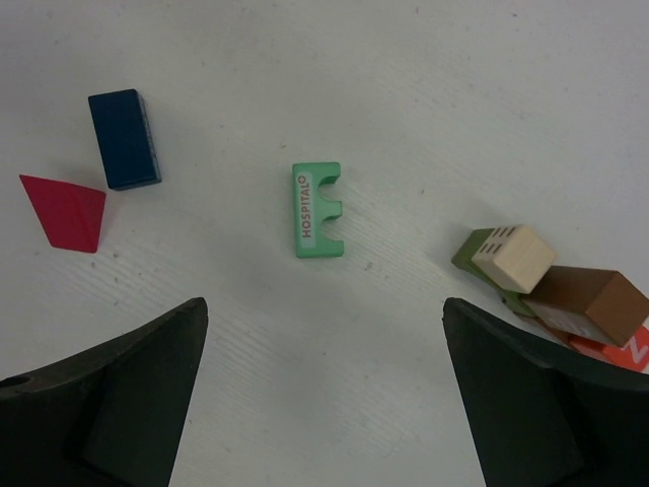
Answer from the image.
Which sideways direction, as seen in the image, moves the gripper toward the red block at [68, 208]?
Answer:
left
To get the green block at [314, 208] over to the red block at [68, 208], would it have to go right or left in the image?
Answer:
left
